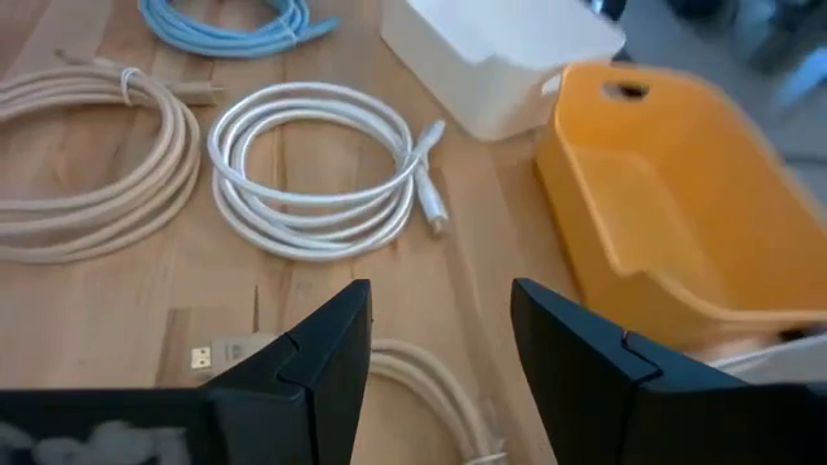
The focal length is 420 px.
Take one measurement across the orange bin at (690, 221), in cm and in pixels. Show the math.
Actual size ≈ 15.7 cm
Edge pixels: (557, 221), (789, 175)
Apparent size = sqrt((789 - 557)^2 + (221 - 175)^2) = 237 px
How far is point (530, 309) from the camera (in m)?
0.10
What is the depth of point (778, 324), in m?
0.21
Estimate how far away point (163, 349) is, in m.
0.21
